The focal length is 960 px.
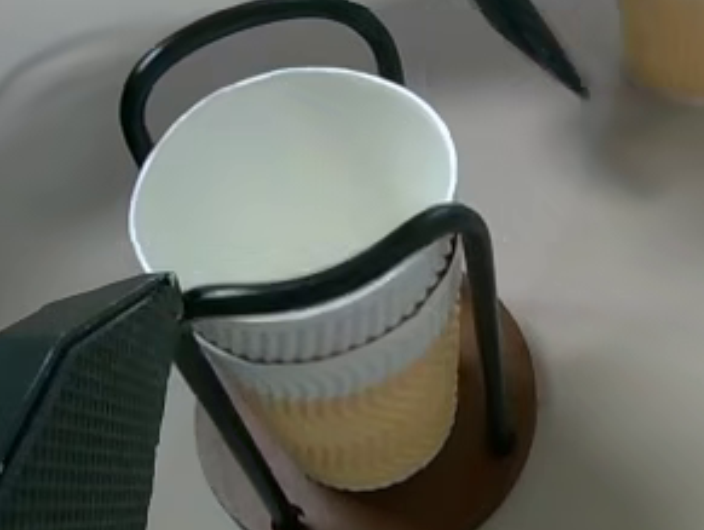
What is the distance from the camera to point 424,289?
20.4 centimetres

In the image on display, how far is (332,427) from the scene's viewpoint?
0.770 feet

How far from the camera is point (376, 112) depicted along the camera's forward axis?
0.223 meters

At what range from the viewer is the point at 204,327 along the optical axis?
7.99 inches

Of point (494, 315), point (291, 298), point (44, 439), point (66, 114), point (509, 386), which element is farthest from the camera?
point (66, 114)

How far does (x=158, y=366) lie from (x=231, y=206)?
0.131 m

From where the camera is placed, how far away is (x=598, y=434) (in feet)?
0.949

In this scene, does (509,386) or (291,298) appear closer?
(291,298)

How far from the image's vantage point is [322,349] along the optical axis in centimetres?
20.4

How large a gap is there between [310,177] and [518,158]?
0.471ft

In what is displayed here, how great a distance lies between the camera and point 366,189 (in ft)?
0.758

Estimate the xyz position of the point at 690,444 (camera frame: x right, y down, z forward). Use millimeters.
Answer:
(100, 53, 283)

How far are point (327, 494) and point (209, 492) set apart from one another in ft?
0.129

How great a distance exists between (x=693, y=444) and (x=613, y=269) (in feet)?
0.215

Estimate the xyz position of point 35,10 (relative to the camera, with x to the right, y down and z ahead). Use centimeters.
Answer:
(-14.6, -11.7, 45.0)

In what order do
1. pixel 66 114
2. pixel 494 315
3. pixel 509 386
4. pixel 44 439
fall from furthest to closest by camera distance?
pixel 66 114 → pixel 509 386 → pixel 494 315 → pixel 44 439

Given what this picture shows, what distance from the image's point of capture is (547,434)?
0.292m

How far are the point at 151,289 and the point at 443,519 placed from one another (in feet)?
0.632

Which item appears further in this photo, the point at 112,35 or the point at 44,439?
the point at 112,35

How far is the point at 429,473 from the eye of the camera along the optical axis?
0.282m

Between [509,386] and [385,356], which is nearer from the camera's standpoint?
[385,356]

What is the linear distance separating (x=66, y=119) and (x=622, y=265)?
23.3 cm

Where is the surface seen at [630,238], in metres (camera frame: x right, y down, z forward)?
(0.096, -0.009, 0.329)
